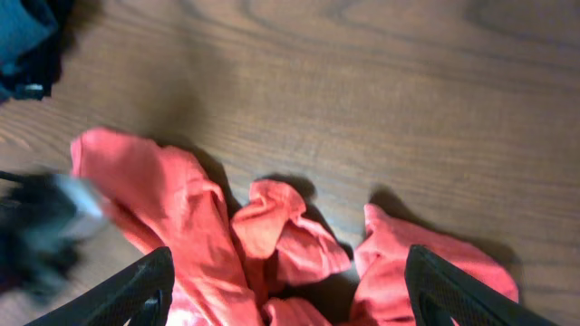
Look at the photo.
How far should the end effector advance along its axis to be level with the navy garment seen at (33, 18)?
29.3 cm or so.

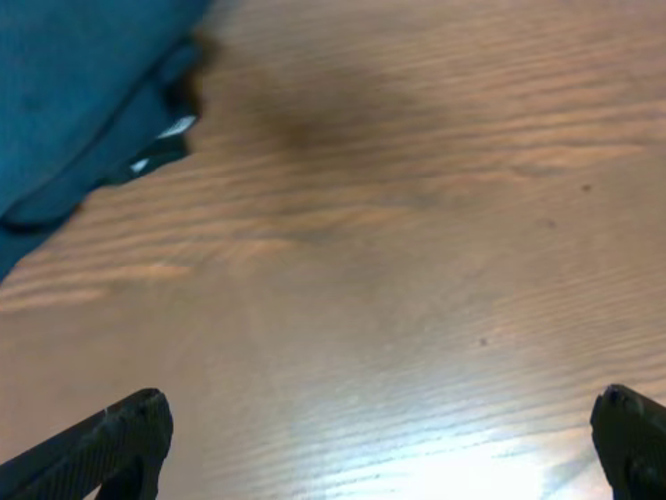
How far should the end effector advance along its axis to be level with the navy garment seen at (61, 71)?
17.7 cm or so.

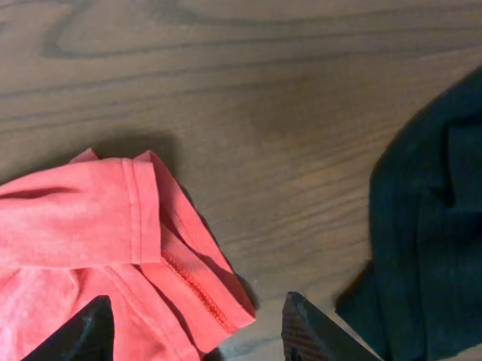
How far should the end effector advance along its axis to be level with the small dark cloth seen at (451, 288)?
8.9 cm or so.

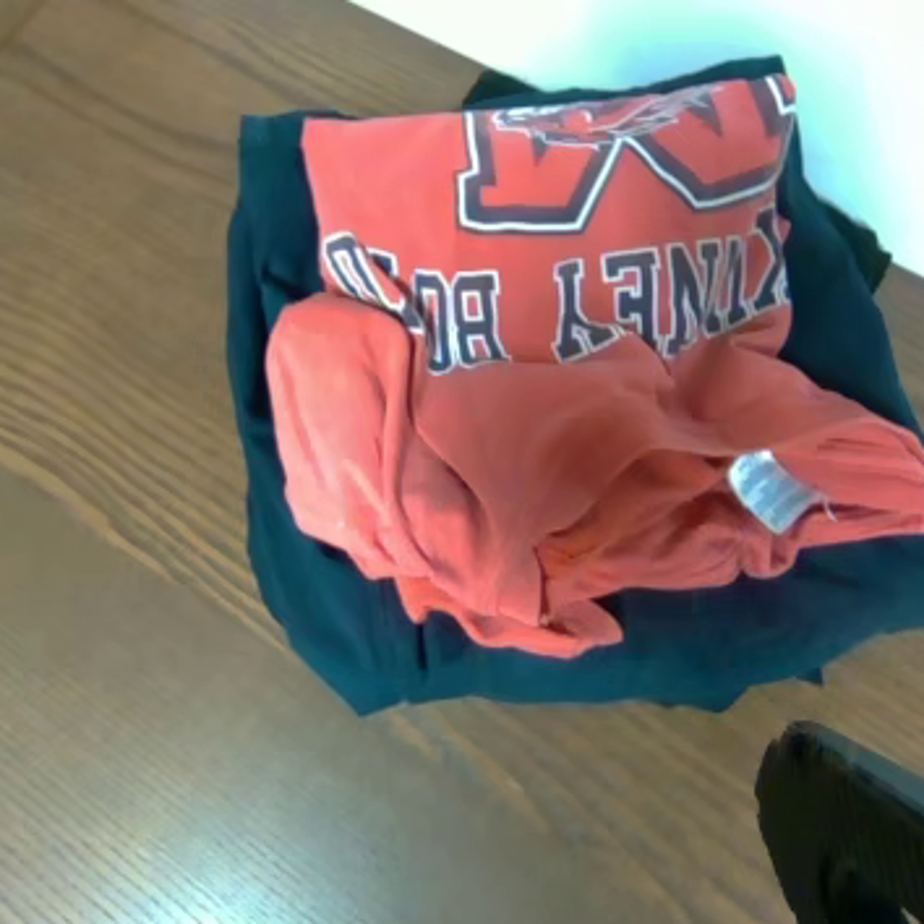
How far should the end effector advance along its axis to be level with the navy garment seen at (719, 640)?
19.2 cm or so.

